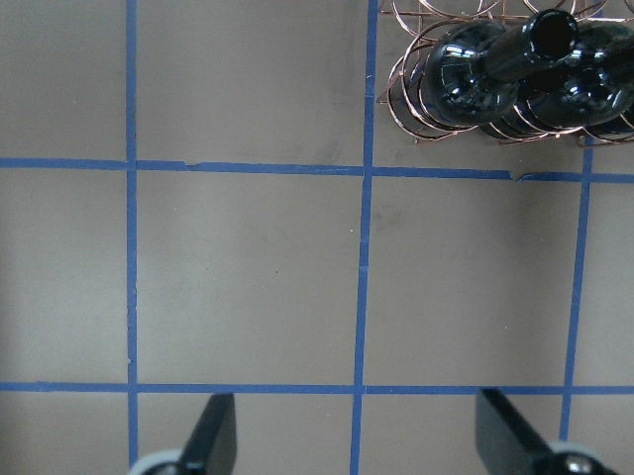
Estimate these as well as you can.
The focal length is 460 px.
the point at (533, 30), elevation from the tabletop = 25.3 centimetres
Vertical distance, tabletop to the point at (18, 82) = 0.0 centimetres
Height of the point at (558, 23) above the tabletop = 25.3 centimetres
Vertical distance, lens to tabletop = 48.4 centimetres
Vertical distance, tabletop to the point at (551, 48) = 25.3 centimetres
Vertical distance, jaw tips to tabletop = 33.3 centimetres
